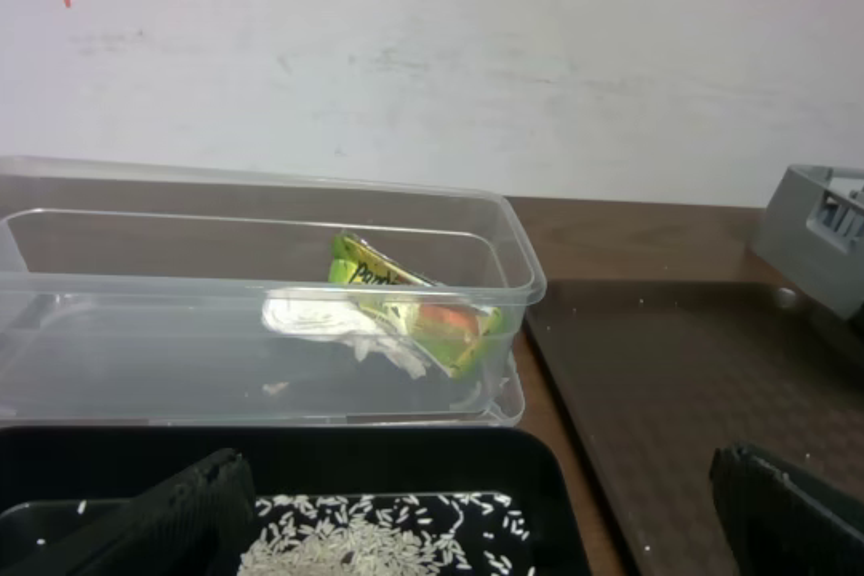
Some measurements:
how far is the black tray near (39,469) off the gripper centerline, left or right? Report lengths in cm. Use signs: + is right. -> -20
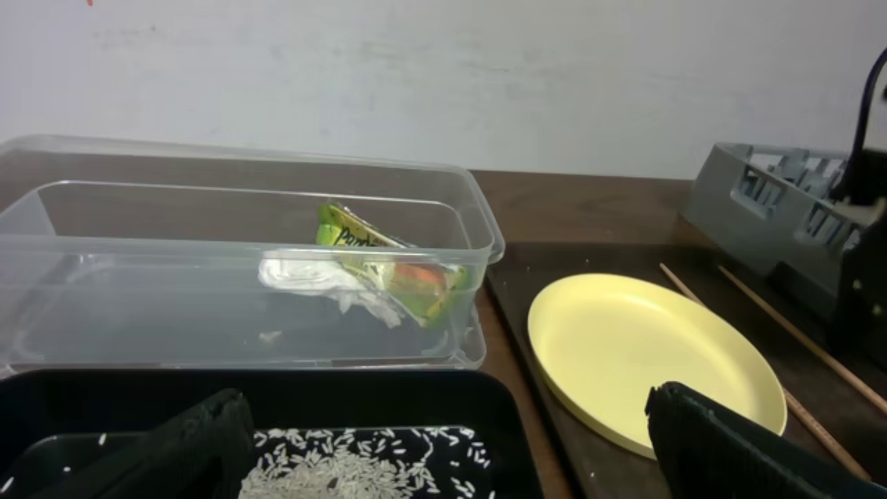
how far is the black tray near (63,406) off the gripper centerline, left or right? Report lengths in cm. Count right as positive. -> -20
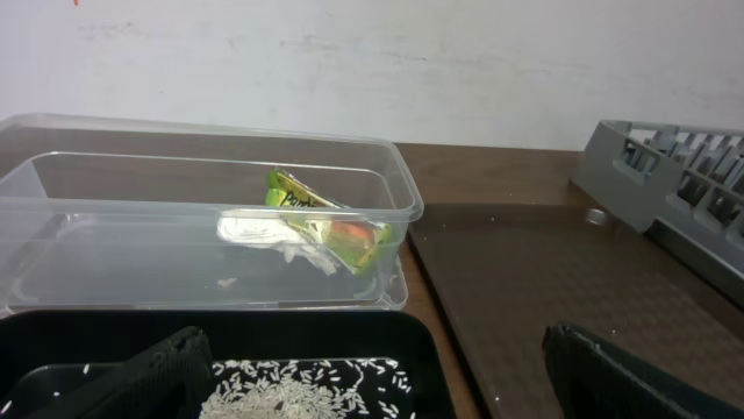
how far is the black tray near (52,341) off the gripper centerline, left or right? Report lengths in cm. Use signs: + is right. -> -20
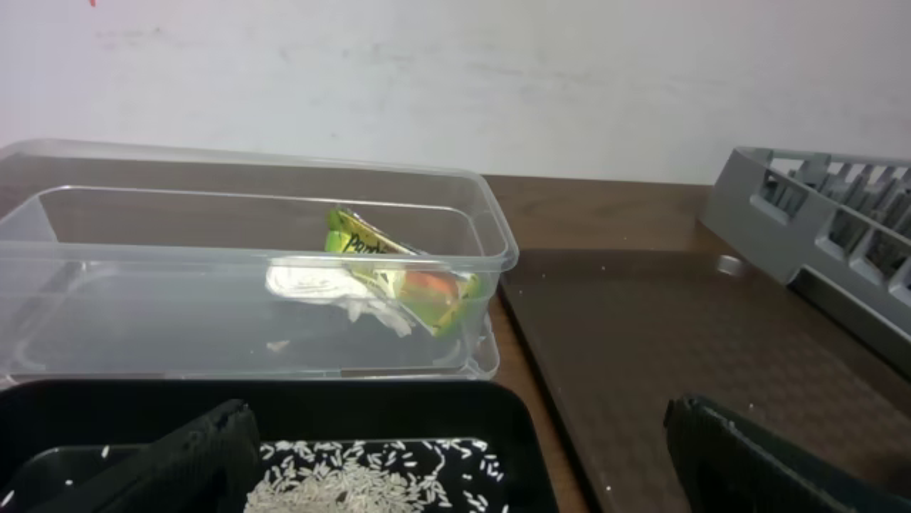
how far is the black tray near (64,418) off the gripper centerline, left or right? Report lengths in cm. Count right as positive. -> -20
